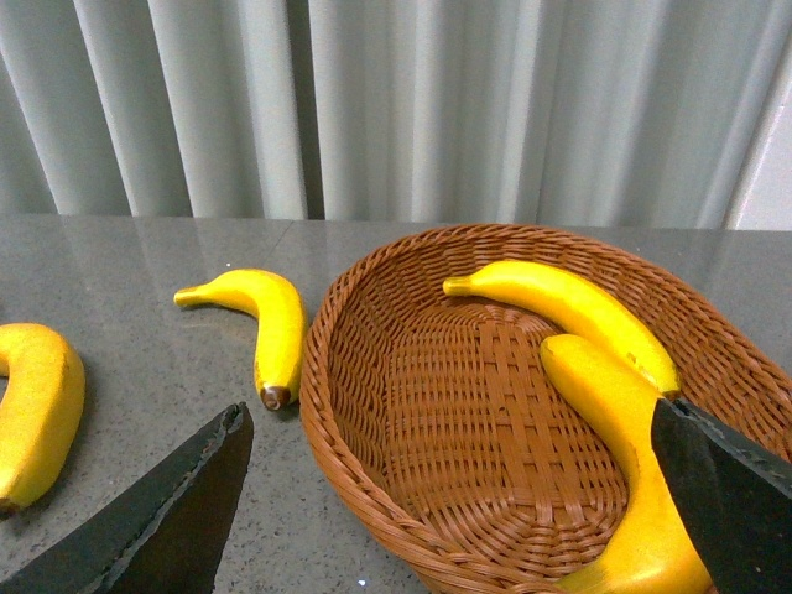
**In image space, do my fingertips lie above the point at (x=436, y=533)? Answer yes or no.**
Yes.

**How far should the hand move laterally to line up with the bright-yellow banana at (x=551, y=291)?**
11 cm to the right, more or less.

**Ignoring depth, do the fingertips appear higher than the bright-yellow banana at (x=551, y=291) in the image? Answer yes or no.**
No.

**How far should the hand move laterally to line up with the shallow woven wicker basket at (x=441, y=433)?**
2 cm to the right, more or less.

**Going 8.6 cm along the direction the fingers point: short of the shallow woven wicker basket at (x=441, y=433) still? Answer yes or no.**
Yes

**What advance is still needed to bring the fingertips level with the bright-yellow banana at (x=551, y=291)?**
Around 26 cm forward.

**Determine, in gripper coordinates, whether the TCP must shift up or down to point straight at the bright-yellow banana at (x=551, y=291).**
Go down.

